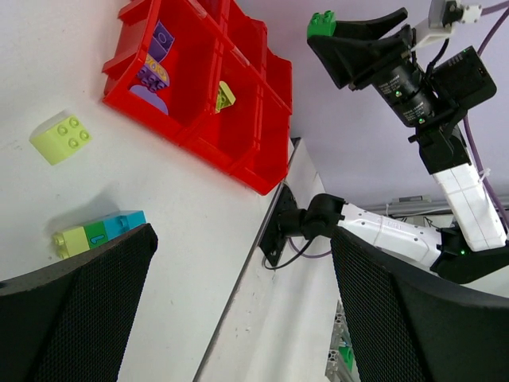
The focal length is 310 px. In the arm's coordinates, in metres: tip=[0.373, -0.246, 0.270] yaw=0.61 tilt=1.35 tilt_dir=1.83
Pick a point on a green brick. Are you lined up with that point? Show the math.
Green brick: at (96, 231)
Going straight down, the gripper lands at: (16, 252)
Offset right in the image ≈ 0.052 m
Offset up in the image ≈ 0.024 m
Image right, in the arm's axes = (cos(yaw), sin(yaw)) = (cos(0.61), sin(0.61)) = (0.820, 0.573)
Image up, in the arm's axes = (-sin(yaw), cos(yaw)) = (-0.573, 0.820)
Move = offset right · image right + offset up · image up = 0.052 · (0.820, 0.573) + 0.024 · (-0.573, 0.820) = (0.029, 0.049) m
Goal = tip + move = (0.373, -0.246) + (0.029, 0.049) = (0.402, -0.197) m
Distance to move = √(0.029² + 0.049²) = 0.057 m
Lined up (within 0.02 m)? 0.057 ≥ 0.02, so no
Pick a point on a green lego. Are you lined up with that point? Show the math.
Green lego: at (322, 24)
Going straight down, the gripper lands at: (16, 252)
Offset right in the image ≈ 0.220 m
Offset up in the image ≈ 0.322 m
Image right, in the arm's axes = (cos(yaw), sin(yaw)) = (cos(0.61), sin(0.61)) = (0.820, 0.573)
Image up, in the arm's axes = (-sin(yaw), cos(yaw)) = (-0.573, 0.820)
Move = offset right · image right + offset up · image up = 0.220 · (0.820, 0.573) + 0.322 · (-0.573, 0.820) = (-0.004, 0.390) m
Goal = tip + move = (0.373, -0.246) + (-0.004, 0.390) = (0.369, 0.144) m
Distance to move = √((-0.004)² + 0.390²) = 0.390 m
Lined up (within 0.02 m)? 0.390 ≥ 0.02, so no
